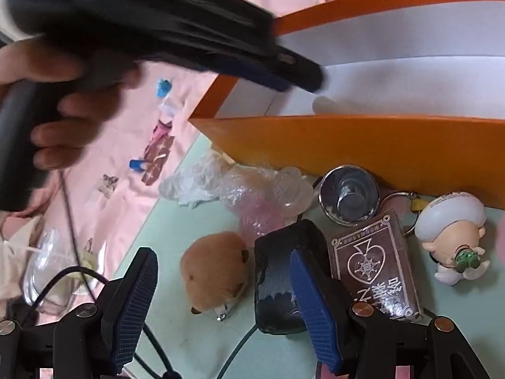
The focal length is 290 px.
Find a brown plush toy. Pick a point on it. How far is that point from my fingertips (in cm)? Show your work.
Where the fingertips would meet: at (225, 257), depth ≈ 12.9 cm
Brown plush toy: at (213, 266), depth ≈ 18.0 cm
Ahead = object depth − fingertip depth = 18.0 − 12.9 = 5.1 cm
Right of the fingertips ≈ -0.7 cm
Down from the fingertips ≈ 2.0 cm
Total distance = √(ahead² + right² + down²) = √(5.1² + (-0.7)² + 2.0²) = 5.5 cm
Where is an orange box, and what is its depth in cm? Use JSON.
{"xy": [433, 69], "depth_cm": 16.8}
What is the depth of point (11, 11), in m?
0.073
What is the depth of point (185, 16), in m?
0.090
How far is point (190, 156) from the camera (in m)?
0.359
